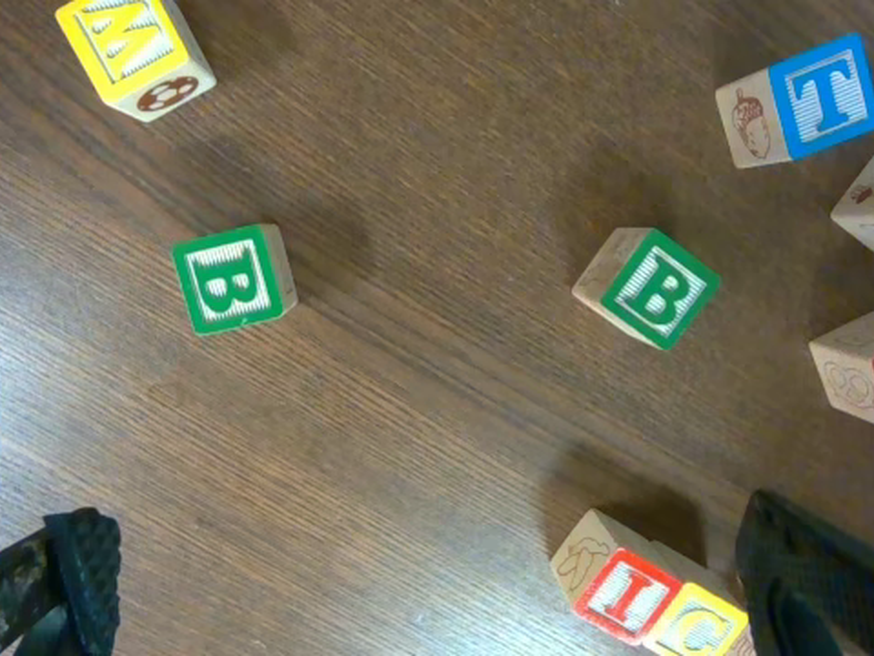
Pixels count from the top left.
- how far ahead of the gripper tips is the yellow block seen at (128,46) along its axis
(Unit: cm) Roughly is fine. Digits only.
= 12
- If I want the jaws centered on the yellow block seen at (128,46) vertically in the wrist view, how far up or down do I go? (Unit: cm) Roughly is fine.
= 7 up
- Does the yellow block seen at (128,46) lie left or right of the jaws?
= left
